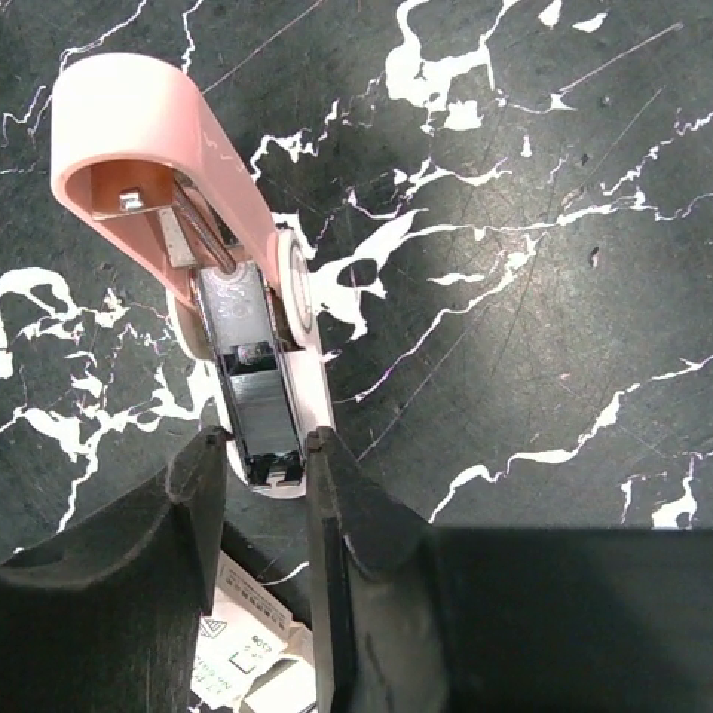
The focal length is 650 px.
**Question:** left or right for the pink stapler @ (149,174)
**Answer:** Left, no doubt.

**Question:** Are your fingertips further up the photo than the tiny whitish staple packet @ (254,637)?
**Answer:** Yes.

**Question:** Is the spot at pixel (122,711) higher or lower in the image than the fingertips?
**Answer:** In the image, the spot at pixel (122,711) appears lower than the fingertips.

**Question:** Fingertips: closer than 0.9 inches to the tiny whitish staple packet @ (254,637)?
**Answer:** No

